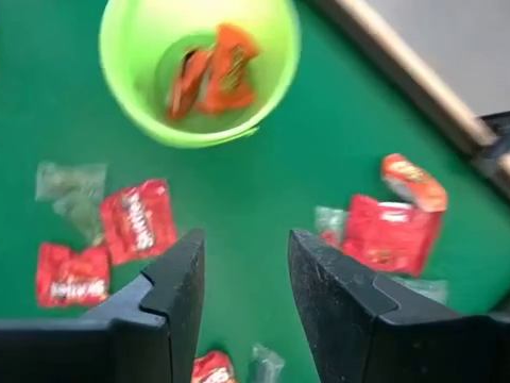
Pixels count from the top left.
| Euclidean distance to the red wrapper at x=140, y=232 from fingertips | 27.9cm |
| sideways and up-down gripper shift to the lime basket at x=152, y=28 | left: 7.4cm, then up: 8.2cm |
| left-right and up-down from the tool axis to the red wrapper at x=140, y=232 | left: 9.7cm, then down: 11.8cm |
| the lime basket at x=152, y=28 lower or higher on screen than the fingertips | higher |
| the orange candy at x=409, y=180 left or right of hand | right |
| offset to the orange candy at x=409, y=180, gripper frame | right: 18.6cm, then down: 6.3cm, then forward: 24.5cm |
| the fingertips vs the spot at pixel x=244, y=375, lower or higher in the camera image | higher |
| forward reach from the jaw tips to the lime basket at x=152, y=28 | 25.3cm |
